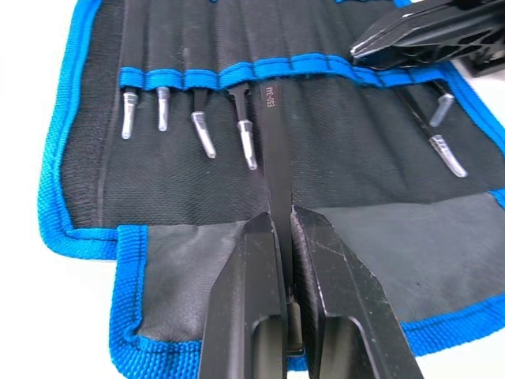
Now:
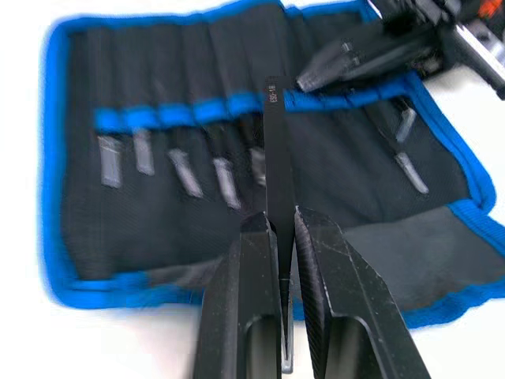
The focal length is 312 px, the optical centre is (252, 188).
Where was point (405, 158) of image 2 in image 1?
[440, 141]
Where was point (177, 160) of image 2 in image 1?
[197, 122]
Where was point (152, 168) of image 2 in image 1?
[169, 125]
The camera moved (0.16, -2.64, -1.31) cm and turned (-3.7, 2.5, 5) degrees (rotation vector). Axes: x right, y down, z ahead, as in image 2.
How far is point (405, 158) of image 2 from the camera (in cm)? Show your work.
In image 1: (440, 141)
Lens distortion: small
Without the rotation = (440, 141) rotated by (3.7, -2.5, -5) degrees = (419, 106)
Parallax in y = 106 - 158 = -52 px
Pixels from centre = 106 - 188 = -82 px
Depth = (focal length × move down - pixels from centre × move ahead) / parallax = (312 × (-2.64) - (-82) × (-1.31)) / (-52) = (-823.68 - 107.42) / (-52) = -931.1 / (-52) = 17.9 cm
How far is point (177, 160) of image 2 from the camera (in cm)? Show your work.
In image 1: (197, 122)
Lens distortion: small
Without the rotation = (197, 122) rotated by (3.7, -2.5, -5) degrees = (175, 106)
Parallax in y = 106 - 160 = -54 px
Pixels from centre = 106 - 188 = -82 px
Depth = (focal length × move down - pixels from centre × move ahead) / parallax = (312 × (-2.64) - (-82) × (-1.31)) / (-54) = (-823.68 - 107.42) / (-54) = -931.1 / (-54) = 17.2 cm
